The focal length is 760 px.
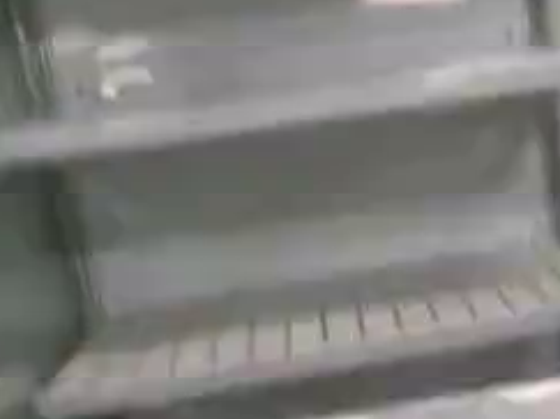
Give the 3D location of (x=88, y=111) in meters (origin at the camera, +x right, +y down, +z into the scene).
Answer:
(-0.328, -0.168, 1.463)

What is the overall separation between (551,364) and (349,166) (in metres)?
0.572

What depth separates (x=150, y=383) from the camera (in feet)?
3.748

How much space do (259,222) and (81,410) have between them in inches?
19.37

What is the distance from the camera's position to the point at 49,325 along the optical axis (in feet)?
4.318

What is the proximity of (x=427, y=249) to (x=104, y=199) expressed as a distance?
1.988ft

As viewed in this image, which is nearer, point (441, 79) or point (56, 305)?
point (441, 79)

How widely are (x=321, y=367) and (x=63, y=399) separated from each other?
14.65 inches

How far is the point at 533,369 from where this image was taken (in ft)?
4.805

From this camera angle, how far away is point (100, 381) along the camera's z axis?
117.9 cm

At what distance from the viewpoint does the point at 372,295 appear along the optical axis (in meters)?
1.328

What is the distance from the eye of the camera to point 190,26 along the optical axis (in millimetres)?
1448

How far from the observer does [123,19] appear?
1.446m

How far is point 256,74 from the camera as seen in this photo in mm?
1458

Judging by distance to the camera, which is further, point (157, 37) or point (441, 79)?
point (157, 37)

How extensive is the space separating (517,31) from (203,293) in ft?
2.550

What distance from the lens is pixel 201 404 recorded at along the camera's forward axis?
4.945 ft

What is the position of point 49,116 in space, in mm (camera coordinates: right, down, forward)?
(-390, -156, 1451)

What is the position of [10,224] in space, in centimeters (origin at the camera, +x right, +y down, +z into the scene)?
(-39.9, 2.8, 125.3)

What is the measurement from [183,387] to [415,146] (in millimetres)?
634
